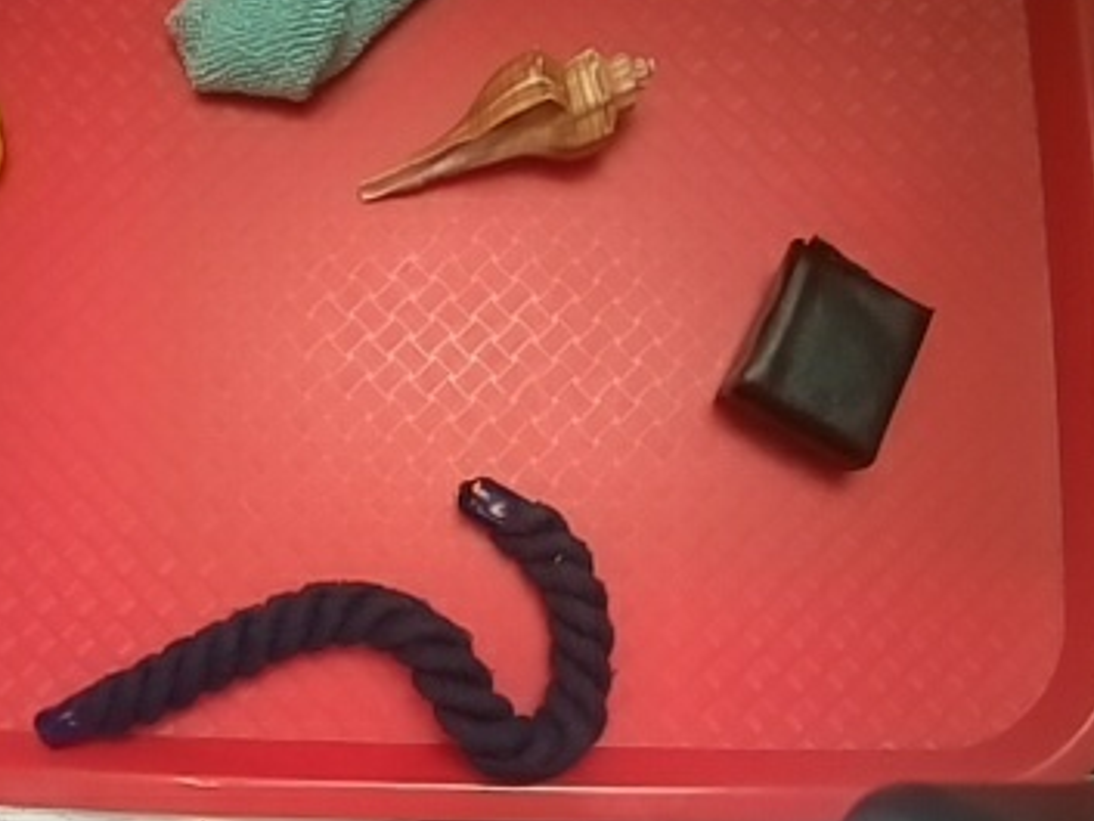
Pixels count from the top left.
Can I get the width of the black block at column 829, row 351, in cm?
Roughly 4.4 centimeters.
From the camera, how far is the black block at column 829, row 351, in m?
Roughly 0.275 meters.
